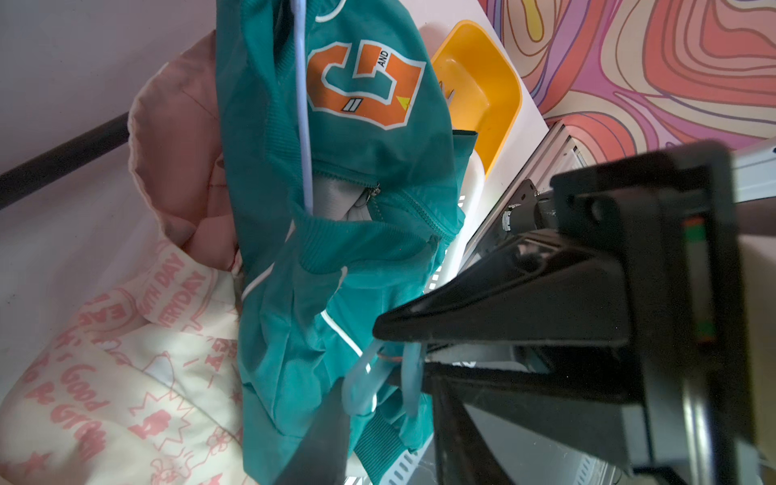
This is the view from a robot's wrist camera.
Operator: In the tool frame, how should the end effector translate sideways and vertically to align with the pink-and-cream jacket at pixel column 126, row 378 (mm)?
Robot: 140 mm to the left, then 39 mm down.
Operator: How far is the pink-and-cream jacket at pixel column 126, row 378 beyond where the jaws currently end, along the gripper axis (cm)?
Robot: 3.5 cm.
